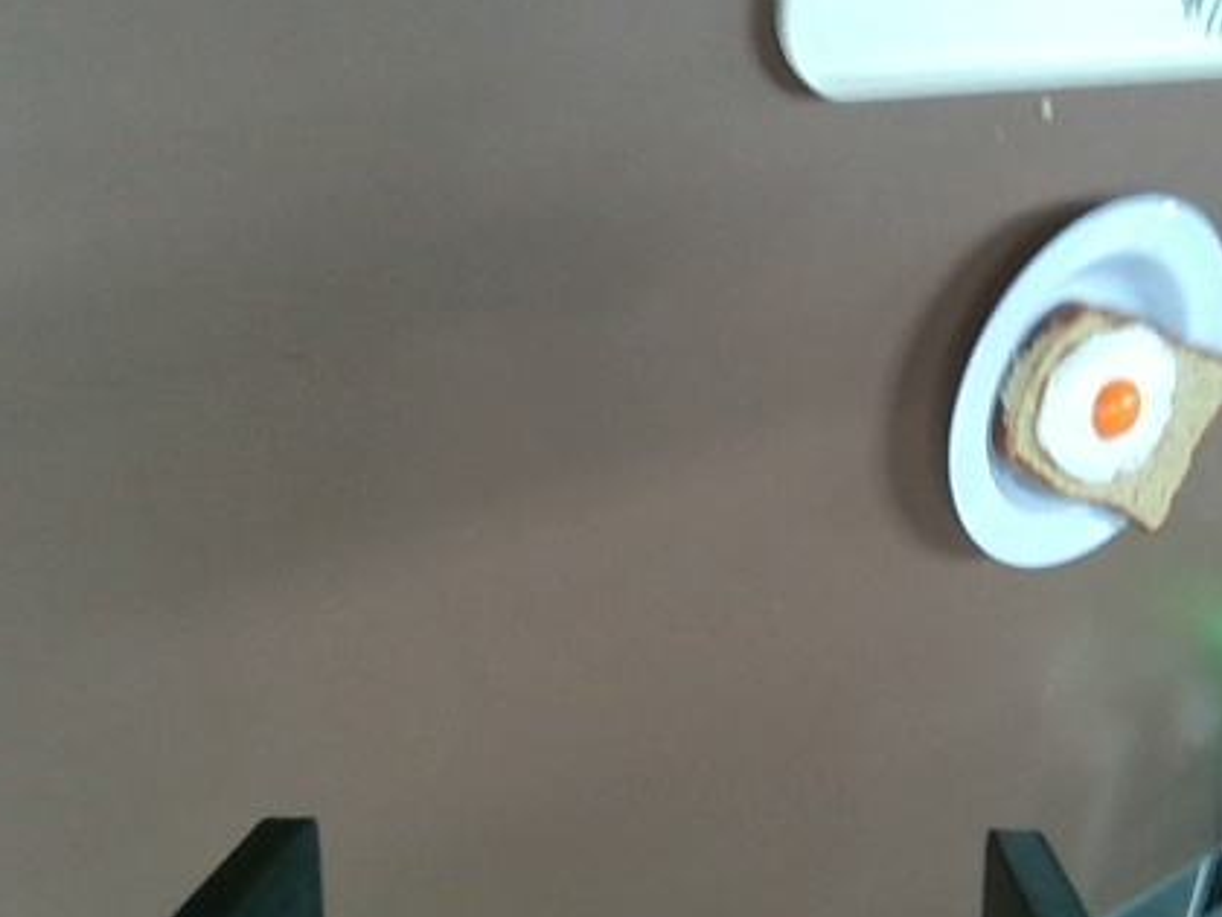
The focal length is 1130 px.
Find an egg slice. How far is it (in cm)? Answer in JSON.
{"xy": [1107, 406], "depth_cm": 63.1}
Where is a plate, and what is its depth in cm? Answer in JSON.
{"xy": [1144, 254], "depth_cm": 61.7}
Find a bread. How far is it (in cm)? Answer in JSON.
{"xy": [1139, 493], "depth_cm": 67.1}
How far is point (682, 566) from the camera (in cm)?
57.0
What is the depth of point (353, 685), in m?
0.495
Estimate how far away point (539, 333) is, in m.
0.475
